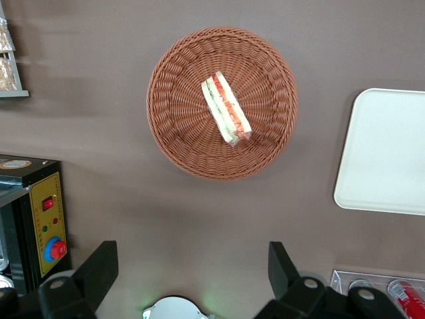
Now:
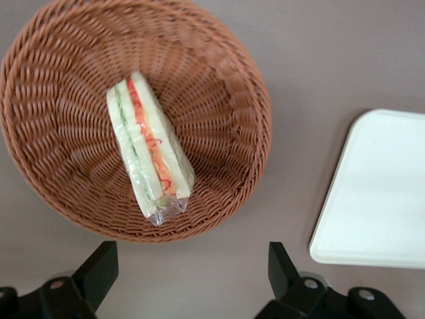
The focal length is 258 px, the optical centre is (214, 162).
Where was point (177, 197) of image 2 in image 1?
[244, 131]
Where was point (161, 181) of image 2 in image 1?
[235, 123]
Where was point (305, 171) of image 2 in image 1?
[325, 135]
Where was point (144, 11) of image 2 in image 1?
[224, 38]
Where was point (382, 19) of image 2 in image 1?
[366, 32]
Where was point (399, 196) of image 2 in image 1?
[400, 153]
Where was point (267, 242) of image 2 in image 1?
[302, 192]
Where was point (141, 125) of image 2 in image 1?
[222, 97]
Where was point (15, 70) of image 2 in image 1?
[158, 74]
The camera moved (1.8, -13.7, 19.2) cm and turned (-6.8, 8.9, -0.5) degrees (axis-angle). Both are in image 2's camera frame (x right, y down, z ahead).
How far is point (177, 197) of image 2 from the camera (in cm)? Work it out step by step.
Match in image 1: (244, 131)
Lens distortion: small
Corrected for the turn = (244, 131) rotated by (6.8, -8.9, 0.5) degrees = (204, 100)
Disparity in y = 100 - 197 = -97 px
Pixels from centre = 100 - 162 = -62 px
Depth = (focal length * move down - pixels from centre * move ahead) / disparity = (258 * (-13.7) - (-62) * 19.2) / (-97) = (-3534.6 - (-1190.4)) / (-97) = -2344.2 / (-97) = 24.2 cm
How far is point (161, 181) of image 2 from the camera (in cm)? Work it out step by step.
Match in image 1: (235, 123)
Lens distortion: small
Corrected for the turn = (235, 123) rotated by (6.8, -8.9, 0.5) degrees = (195, 91)
Disparity in y = 91 - 181 = -90 px
Pixels from centre = 91 - 162 = -71 px
Depth = (focal length * move down - pixels from centre * move ahead) / disparity = (258 * (-13.7) - (-71) * 19.2) / (-90) = (-3534.6 - (-1363.2)) / (-90) = -2171.4 / (-90) = 24.1 cm
